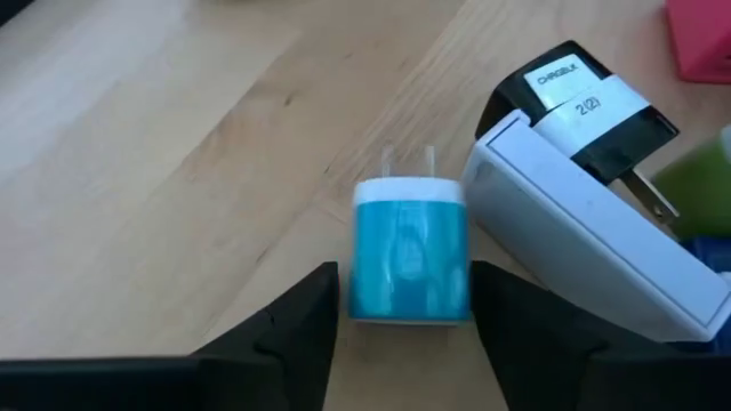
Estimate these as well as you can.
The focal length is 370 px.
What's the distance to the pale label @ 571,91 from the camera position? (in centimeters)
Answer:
about 9.5cm
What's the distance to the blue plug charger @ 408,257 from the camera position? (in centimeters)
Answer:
about 8.6cm
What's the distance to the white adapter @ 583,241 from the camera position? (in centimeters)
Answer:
about 8.3cm
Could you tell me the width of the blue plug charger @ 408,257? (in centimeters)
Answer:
about 2.8cm
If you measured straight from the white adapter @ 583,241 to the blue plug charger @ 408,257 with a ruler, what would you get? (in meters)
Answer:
about 0.040m
